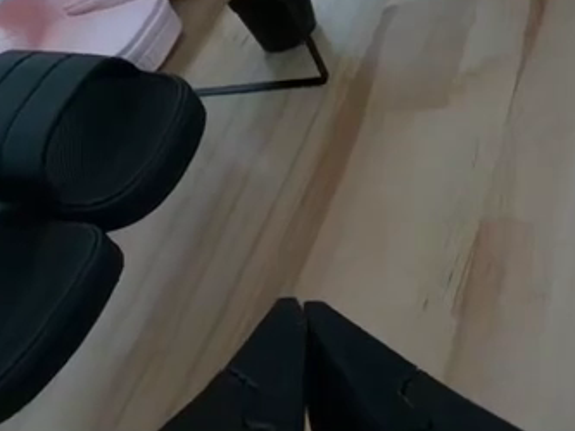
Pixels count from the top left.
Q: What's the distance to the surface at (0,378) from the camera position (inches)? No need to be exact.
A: 8
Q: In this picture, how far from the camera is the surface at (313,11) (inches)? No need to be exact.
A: 24
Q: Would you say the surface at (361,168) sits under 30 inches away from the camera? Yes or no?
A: yes
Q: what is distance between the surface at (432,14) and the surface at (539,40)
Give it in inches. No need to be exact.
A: 5
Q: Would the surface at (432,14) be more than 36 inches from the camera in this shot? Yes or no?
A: no
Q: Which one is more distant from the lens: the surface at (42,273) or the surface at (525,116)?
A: surface at (525,116)
